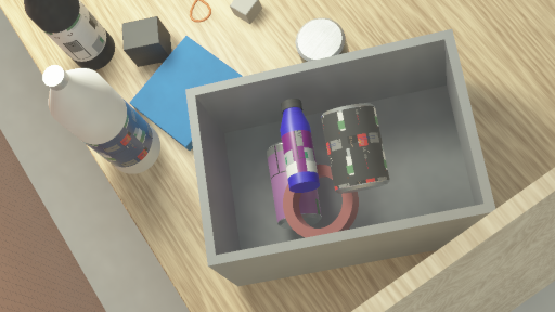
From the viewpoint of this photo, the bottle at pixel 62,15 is 1.32 m away.
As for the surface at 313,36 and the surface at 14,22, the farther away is the surface at 14,22.
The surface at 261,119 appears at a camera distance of 1.38 m.
